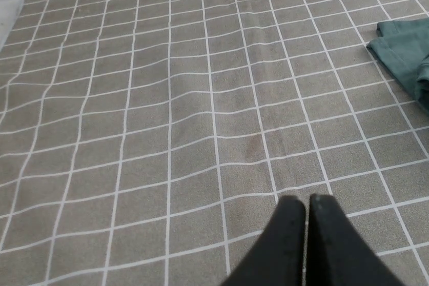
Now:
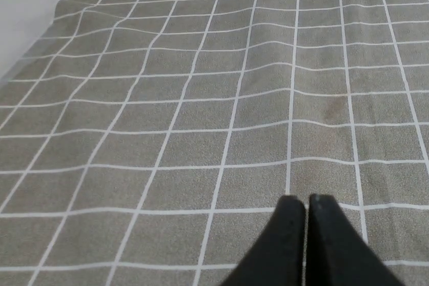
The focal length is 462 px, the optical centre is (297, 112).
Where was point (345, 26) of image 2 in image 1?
[251, 66]
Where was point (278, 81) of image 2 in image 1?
[202, 130]
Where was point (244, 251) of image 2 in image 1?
[198, 283]
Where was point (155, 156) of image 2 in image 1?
[109, 217]
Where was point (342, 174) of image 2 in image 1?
[265, 204]
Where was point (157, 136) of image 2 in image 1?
[107, 198]
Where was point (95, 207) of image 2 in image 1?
[69, 272]
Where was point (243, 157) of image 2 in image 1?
[184, 204]
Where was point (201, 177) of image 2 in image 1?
[152, 229]
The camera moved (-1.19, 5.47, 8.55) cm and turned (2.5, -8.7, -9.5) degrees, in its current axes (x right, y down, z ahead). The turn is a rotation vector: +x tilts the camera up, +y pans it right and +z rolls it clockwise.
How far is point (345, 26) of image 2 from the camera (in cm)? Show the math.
Same point in image 1: (251, 66)
Lens distortion: small
Corrected for the turn = (251, 66) rotated by (-2.5, 8.7, 9.5) degrees = (328, 85)
Parallax in y = 85 - 26 = 59 px
Pixels from centre = 85 - 112 = -27 px
Depth = (focal length · move down - pixels from centre · move ahead) / parallax = (462 · 5.47 - (-27) · 8.55) / 59 = (2527.14 - (-230.85)) / 59 = 2757.99 / 59 = 46.7 cm
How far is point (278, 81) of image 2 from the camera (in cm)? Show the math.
Same point in image 1: (202, 130)
Lens distortion: small
Corrected for the turn = (202, 130) rotated by (-2.5, 8.7, 9.5) degrees = (270, 140)
Parallax in y = 140 - 81 = 59 px
Pixels from centre = 140 - 112 = 28 px
Depth = (focal length · move down - pixels from centre · move ahead) / parallax = (462 · 5.47 - 28 · 8.55) / 59 = (2527.14 - 239.4) / 59 = 2287.74 / 59 = 38.8 cm
